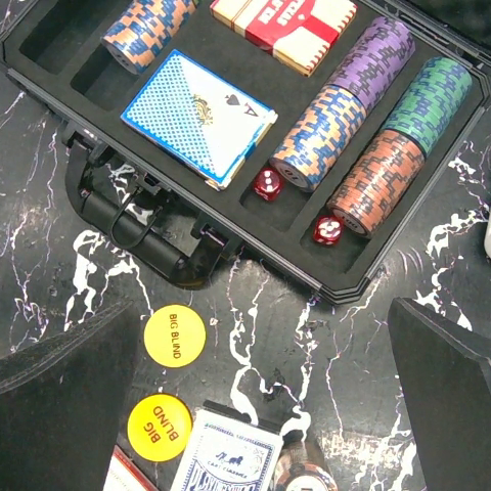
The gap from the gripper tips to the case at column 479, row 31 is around 31.1 cm.
